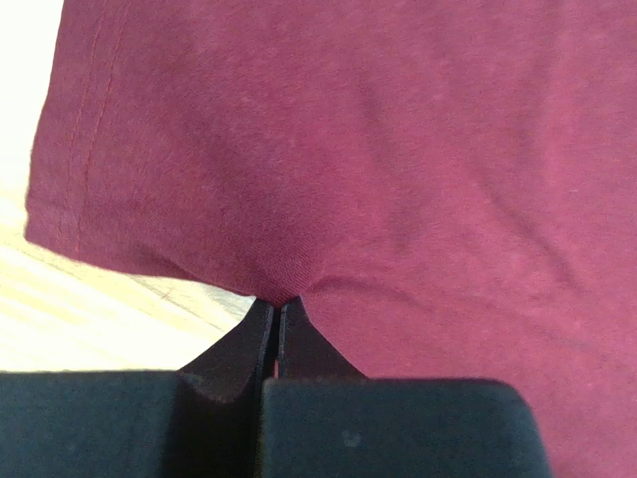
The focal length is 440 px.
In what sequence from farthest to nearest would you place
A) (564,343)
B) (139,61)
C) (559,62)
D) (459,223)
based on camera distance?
(564,343)
(459,223)
(559,62)
(139,61)

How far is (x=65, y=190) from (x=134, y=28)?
0.059 m

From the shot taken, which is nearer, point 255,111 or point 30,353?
point 255,111

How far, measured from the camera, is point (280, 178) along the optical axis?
15.3cm

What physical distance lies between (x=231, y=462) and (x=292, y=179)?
0.109 meters

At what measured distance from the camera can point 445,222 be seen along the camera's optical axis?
6.76 inches

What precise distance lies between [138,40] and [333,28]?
0.190ft

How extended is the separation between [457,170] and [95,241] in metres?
0.135

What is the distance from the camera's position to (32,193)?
144mm

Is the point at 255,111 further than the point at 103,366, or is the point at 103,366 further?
the point at 103,366

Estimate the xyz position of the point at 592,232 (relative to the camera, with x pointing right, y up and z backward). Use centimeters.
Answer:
(11.4, 0.3, -18.8)

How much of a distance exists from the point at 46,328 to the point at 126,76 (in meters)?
0.108

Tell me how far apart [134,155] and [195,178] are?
0.021 metres

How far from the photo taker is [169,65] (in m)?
0.130

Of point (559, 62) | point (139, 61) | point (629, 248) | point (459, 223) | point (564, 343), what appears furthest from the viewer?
point (564, 343)

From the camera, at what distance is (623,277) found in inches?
7.96

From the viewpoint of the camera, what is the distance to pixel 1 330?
0.168m

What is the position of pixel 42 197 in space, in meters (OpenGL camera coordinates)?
(-0.094, 0.014, -0.145)

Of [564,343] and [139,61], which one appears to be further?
[564,343]

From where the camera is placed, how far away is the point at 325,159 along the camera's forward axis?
0.153 m

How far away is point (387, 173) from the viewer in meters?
0.160

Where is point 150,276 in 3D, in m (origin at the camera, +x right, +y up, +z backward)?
(-0.064, -0.014, -0.165)

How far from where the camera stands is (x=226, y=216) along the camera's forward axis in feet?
0.512
